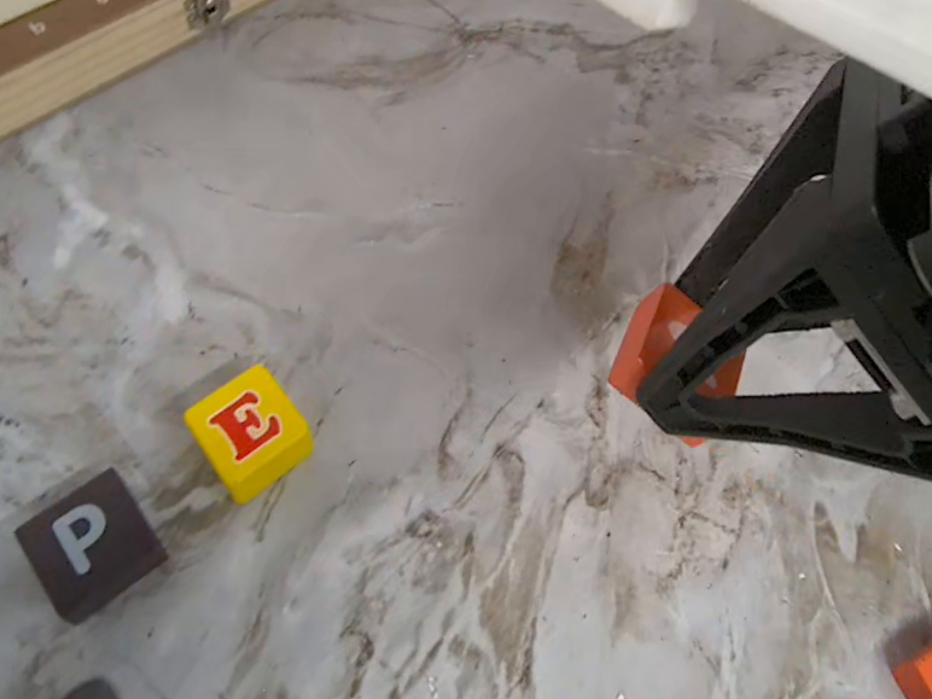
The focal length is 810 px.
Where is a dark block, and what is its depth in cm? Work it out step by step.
Location: (93, 545)
Edges: (59, 499), (119, 593)
Span in the image = √((119 − 59)² + (593 − 499)²) = 112 px
True span ≈ 3.2 cm
Distance from the camera = focal length × true span ÷ span in the image = 810 × 3.2 ÷ 112 = 23.1 cm
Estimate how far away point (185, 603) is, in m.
0.25
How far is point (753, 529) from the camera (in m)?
0.29
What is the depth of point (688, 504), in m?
0.29
